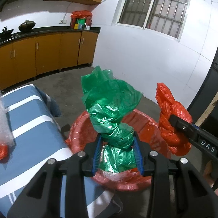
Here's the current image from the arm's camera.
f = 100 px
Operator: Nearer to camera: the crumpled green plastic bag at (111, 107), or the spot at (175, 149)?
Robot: the crumpled green plastic bag at (111, 107)
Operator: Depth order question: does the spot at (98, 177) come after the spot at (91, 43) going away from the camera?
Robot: no
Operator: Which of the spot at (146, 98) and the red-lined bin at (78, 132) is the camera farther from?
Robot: the spot at (146, 98)
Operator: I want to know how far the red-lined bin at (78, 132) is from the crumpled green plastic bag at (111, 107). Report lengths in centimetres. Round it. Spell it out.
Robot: seventeen centimetres
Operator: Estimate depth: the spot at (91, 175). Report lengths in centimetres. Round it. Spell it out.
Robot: six centimetres
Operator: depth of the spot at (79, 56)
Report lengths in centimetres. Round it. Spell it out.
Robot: one hundred sixty-six centimetres
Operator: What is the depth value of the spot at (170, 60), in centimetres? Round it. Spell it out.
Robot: one hundred one centimetres
